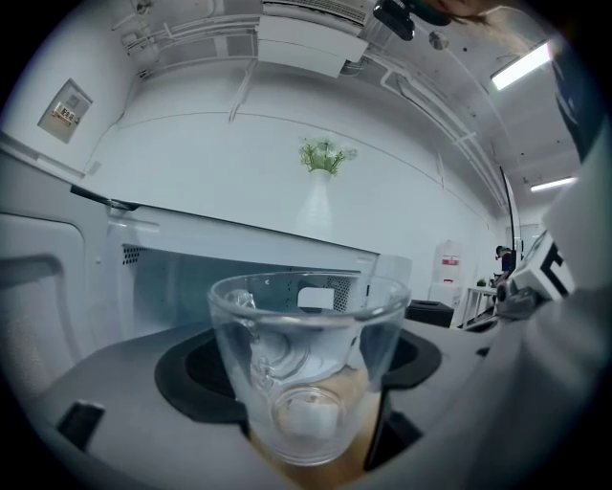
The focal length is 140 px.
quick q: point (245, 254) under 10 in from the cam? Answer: Yes
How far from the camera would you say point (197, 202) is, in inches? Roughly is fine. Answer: That's 35 in.
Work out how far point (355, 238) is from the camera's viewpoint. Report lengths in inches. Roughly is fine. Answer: I'd say 45 in.
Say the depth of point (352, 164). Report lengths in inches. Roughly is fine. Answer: 47 in or so.
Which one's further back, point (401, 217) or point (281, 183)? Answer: Point (401, 217), by depth.
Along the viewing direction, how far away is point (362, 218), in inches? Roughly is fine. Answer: That's 46 in.
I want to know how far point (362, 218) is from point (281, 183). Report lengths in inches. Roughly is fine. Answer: Somewhere around 29 in.
